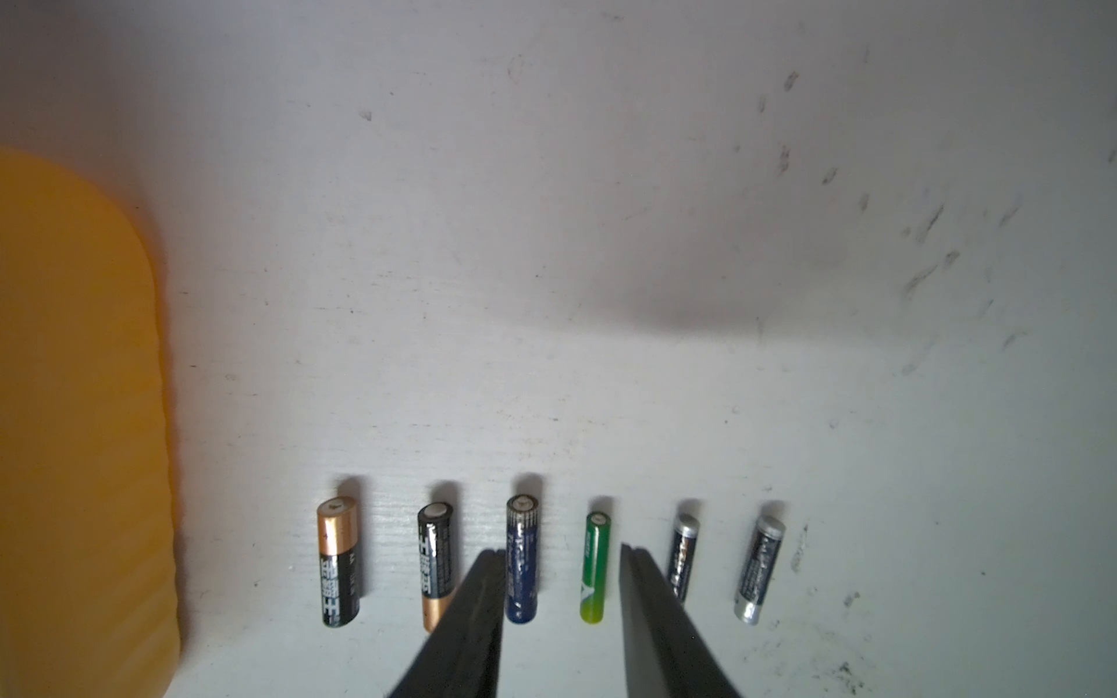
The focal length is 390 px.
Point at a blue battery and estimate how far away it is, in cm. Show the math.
Pixel: (521, 558)
Edges: (521, 623), (523, 494)
Apparent size = sqrt((523 - 521)**2 + (623 - 494)**2) = 129 px
Real size ~ 5.0 cm
Depth = focal length * real size / apparent size = 390 * 5.0 / 129 = 15.1 cm
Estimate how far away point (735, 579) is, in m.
0.170
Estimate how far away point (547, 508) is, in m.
0.164
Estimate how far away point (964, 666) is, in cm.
17.6
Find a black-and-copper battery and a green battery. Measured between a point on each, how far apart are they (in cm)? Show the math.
Black-and-copper battery: at (339, 522), depth ~ 15.4 cm
Green battery: at (599, 522), depth ~ 15.7 cm
Gap across the image ~ 10.3 cm
Depth gap = 15.7 - 15.4 = 0.3 cm
Straight-line distance = sqrt(gap across the image**2 + depth gap**2) = sqrt(10.3**2 + 0.3**2) = 10.3 cm
